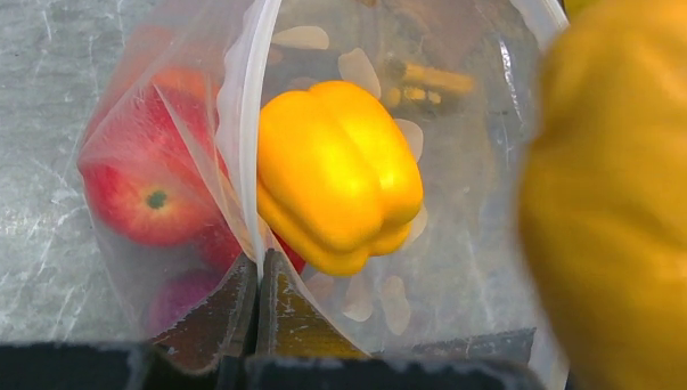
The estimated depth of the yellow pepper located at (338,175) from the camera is 208 mm.
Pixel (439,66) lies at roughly 211 mm from the camera.
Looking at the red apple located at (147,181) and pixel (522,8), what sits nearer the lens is pixel (522,8).
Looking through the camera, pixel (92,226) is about 295 mm away.
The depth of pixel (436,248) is 445 mm.
